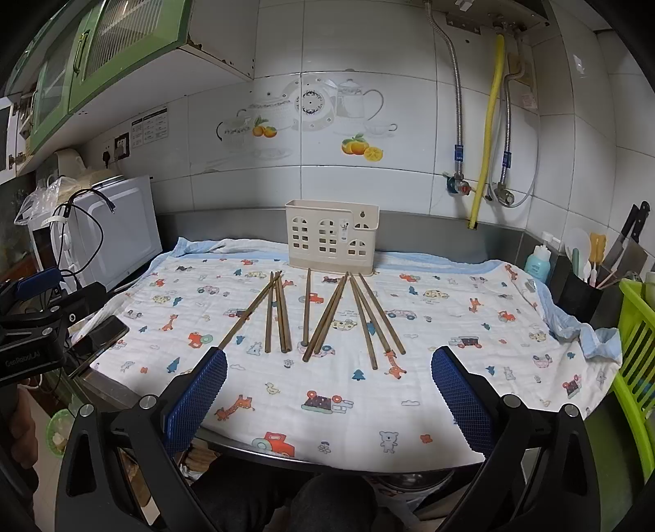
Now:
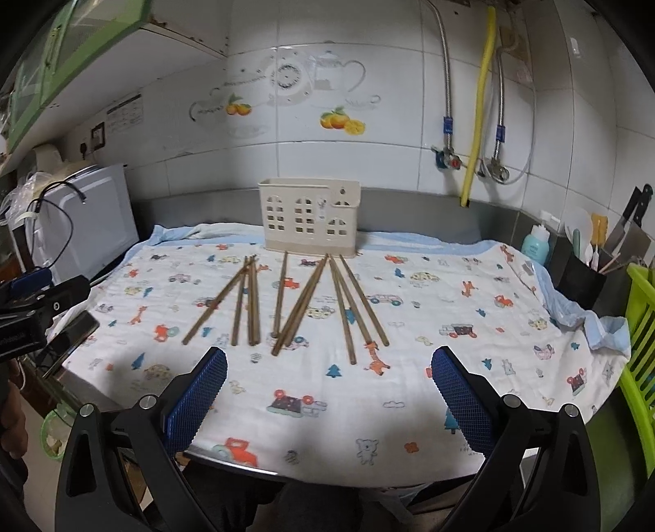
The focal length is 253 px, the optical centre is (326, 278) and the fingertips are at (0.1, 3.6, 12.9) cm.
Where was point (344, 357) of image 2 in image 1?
[366, 364]
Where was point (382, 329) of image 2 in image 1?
[399, 340]
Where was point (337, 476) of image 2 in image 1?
[364, 463]
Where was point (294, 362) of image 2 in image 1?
[323, 367]
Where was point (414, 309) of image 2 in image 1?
[427, 323]
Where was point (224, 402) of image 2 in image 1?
[261, 401]
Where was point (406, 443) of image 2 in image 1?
[421, 435]
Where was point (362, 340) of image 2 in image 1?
[382, 349]
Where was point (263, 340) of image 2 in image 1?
[293, 348]
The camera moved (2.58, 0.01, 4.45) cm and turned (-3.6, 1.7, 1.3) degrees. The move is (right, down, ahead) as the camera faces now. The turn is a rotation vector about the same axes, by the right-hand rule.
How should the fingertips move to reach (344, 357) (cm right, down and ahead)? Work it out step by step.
In image 1: (366, 364)
Lens distortion: too large to triangulate
Depth by eye ≈ 28.8 cm
Right of the camera ≈ 2.1 cm
Down from the camera ≈ 9.4 cm
Offset = (right, down, depth) − fingertips = (2.1, 9.4, 28.8) − (0.1, 3.6, 12.9) = (2.0, 5.8, 15.9) cm
Between the fingers? no
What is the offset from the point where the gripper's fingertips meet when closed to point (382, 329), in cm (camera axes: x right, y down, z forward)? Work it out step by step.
In image 1: (399, 340)
Lens distortion: small
With the camera's turn undone = (399, 340) rotated by (3.6, -1.7, -1.3) degrees = (391, 321)
Parallax in x = 391 − 382 = 9 px, too small to triangulate
Depth by eye ≈ 32.3 cm
Right of the camera ≈ 7.3 cm
Down from the camera ≈ 6.8 cm
Offset = (right, down, depth) − fingertips = (7.3, 6.8, 32.3) − (0.1, 3.6, 12.9) = (7.2, 3.2, 19.4) cm
Between the fingers? no
